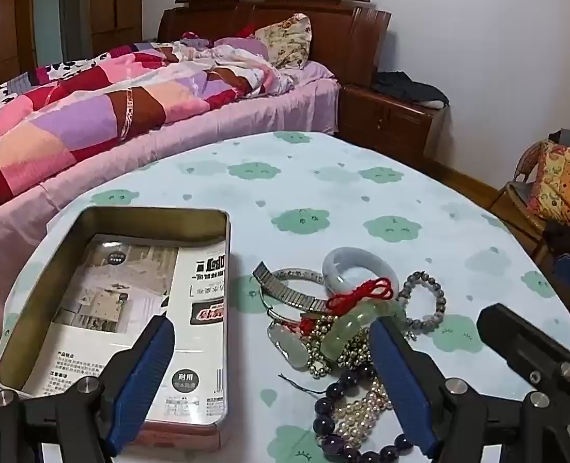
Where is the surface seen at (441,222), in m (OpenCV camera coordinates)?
(0.194, -0.011, 0.363)

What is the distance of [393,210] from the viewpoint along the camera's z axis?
0.377 m

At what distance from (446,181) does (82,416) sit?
2.052 metres

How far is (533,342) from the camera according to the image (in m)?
0.084

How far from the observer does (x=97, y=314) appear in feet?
0.716

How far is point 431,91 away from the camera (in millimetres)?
1494

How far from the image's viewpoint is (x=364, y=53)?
1.520m

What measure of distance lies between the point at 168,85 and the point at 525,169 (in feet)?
4.598

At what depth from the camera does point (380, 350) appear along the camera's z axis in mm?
101

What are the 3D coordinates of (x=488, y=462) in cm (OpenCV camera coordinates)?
(14.6, 16.0, 14.4)

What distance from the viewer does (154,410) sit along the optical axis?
6.64 inches

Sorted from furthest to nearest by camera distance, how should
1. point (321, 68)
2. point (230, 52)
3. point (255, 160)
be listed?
point (321, 68) → point (230, 52) → point (255, 160)

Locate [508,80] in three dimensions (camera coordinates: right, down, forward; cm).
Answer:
(123.7, -82.8, 127.8)

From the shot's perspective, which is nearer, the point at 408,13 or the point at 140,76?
the point at 140,76

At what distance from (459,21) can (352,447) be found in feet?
6.389

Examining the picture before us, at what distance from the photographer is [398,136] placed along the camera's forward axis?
4.895 feet

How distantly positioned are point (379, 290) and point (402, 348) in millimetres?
140

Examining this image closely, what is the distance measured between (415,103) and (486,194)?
73.2 centimetres

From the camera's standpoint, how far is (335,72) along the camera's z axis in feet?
5.374

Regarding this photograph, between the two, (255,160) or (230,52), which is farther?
(230,52)

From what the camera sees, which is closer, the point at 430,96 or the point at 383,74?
the point at 430,96

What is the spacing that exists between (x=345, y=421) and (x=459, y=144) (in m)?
1.892

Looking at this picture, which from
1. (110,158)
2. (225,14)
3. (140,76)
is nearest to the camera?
(110,158)
